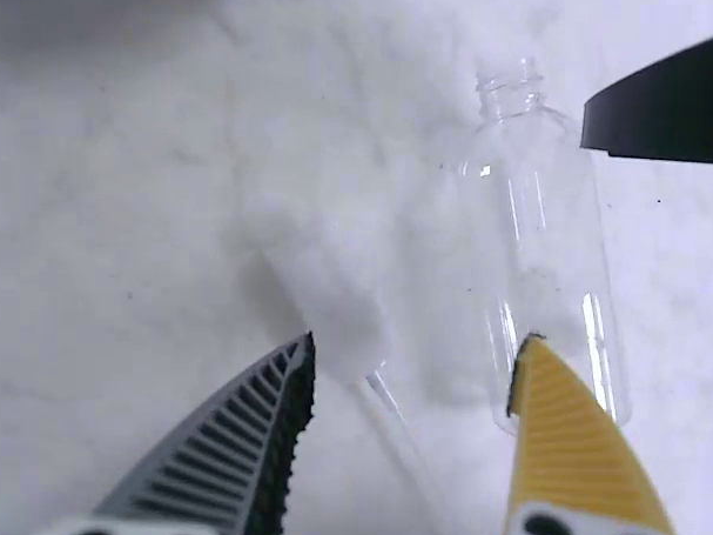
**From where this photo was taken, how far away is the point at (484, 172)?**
The point at (484, 172) lies at roughly 19.1cm from the camera.

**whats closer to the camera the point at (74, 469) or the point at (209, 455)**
Between the point at (74, 469) and the point at (209, 455), the one more in the foreground is the point at (209, 455).

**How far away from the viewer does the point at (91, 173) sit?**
From the viewpoint of this photo, the point at (91, 173) is 14.2cm away.

